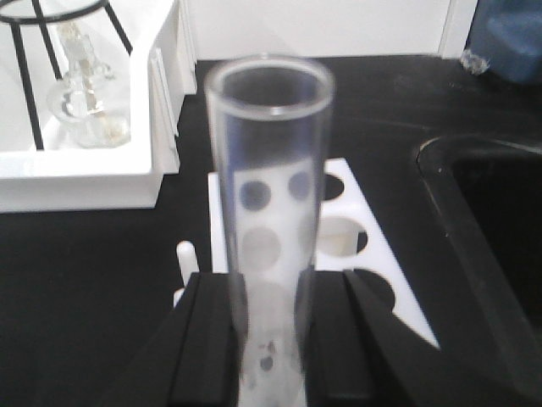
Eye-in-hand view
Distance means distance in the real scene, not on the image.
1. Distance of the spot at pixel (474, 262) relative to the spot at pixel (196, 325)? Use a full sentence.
The 3D distance between the spot at pixel (196, 325) and the spot at pixel (474, 262) comes to 9.5 inches.
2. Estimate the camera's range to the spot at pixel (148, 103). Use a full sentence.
From the look of it, the spot at pixel (148, 103) is 10.7 inches from the camera.
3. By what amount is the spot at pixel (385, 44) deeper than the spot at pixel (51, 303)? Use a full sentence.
Compared with the spot at pixel (51, 303), the spot at pixel (385, 44) is farther from the lens by 10.1 inches.
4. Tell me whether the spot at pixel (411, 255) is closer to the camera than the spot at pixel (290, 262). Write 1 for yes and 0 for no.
0
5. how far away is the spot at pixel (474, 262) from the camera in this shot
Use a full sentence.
Along the camera's viewing axis, the spot at pixel (474, 262) is 11.1 inches out.
